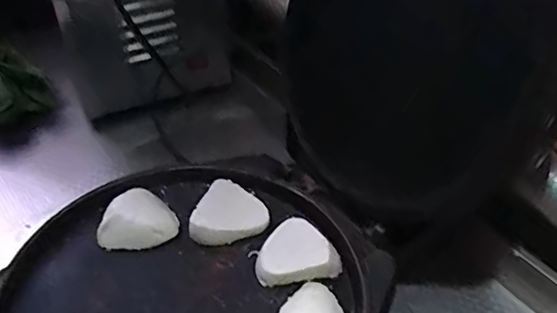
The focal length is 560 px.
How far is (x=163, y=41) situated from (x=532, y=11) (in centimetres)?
50.2

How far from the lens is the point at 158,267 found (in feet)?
1.969

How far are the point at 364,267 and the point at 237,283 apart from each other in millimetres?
132

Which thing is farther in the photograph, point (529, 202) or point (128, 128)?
point (128, 128)

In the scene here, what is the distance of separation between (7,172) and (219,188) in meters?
0.317

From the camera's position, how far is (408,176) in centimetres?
61.1

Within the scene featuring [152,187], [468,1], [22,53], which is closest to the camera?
[468,1]

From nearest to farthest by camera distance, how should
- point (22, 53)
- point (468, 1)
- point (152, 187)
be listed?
point (468, 1), point (152, 187), point (22, 53)

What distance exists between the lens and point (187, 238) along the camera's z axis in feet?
2.042

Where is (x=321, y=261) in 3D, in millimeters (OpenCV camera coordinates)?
(44, 108, 578)

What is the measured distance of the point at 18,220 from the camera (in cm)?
73.4

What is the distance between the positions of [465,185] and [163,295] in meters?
0.333

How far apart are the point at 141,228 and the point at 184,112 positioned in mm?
267

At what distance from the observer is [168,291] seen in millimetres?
579

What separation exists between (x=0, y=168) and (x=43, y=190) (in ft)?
0.238

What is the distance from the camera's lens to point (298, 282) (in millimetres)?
579

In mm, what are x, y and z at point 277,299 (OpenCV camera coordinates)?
(-1, 145, 568)

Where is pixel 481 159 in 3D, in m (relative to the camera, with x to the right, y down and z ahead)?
(0.211, 0.003, 0.580)

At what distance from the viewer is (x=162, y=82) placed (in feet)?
2.766

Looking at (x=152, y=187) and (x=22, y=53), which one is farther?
(x=22, y=53)

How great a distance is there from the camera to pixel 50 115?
0.828 metres

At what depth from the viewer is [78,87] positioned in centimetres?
91.0

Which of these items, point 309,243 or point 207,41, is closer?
point 309,243
